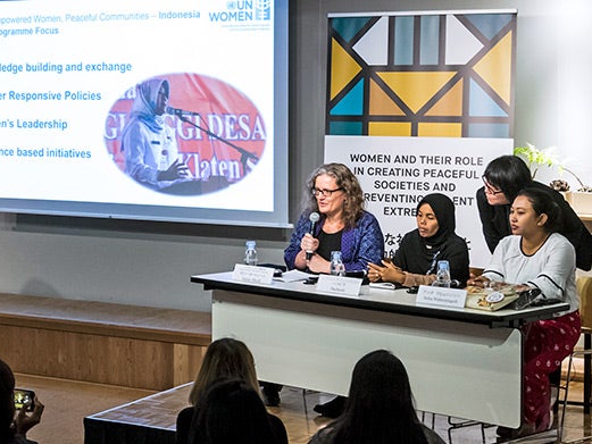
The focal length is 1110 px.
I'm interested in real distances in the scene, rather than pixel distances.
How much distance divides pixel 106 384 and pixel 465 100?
105 inches

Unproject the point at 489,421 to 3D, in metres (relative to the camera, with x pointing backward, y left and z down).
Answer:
(-4.41, -0.77, 0.79)

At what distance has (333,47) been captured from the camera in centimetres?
635

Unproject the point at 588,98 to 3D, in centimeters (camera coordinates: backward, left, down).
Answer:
(-609, -159, -68)

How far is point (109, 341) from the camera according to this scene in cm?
654

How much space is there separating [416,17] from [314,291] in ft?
6.70

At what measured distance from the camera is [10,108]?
291 inches

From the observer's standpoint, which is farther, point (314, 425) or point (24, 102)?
point (24, 102)

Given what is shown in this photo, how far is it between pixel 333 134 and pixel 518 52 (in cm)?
112

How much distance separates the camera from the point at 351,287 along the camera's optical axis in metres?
4.69

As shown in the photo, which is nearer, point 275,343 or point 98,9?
point 275,343

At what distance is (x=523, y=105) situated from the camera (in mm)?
6186

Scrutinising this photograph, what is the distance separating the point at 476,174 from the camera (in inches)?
234

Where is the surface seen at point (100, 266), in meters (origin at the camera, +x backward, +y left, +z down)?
(-7.42, 1.32, 0.30)

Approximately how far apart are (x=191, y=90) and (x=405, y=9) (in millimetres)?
1410

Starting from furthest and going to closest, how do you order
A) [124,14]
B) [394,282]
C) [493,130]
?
[124,14]
[493,130]
[394,282]

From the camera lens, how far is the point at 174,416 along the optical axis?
4.97 m

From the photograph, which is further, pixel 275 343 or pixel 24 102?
pixel 24 102

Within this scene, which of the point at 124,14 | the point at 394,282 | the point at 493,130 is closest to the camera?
the point at 394,282

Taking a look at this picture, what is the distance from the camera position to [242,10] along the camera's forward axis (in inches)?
263

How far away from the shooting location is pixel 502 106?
592cm

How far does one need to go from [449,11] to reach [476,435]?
7.67 feet

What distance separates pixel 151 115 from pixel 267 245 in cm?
112
